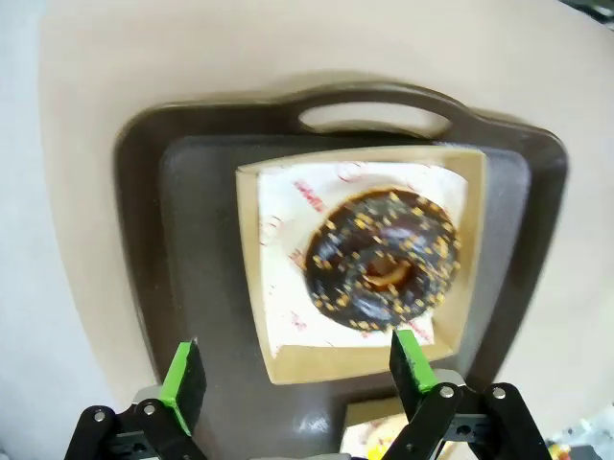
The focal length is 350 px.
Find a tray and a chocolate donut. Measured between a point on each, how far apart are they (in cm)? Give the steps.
Tray: at (182, 241), depth ≈ 20.9 cm
Chocolate donut: at (380, 259), depth ≈ 18.9 cm
Gap across the image ≈ 11.9 cm
Depth gap = 20.9 − 18.9 = 2.0 cm
Straight-line distance = √(gap across the image² + depth gap²) = √(11.9² + 2.0²) = 12.1 cm
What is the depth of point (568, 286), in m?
0.27
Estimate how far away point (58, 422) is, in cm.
28.4
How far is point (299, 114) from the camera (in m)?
0.17
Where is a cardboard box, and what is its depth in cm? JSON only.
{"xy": [297, 364], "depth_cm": 22.4}
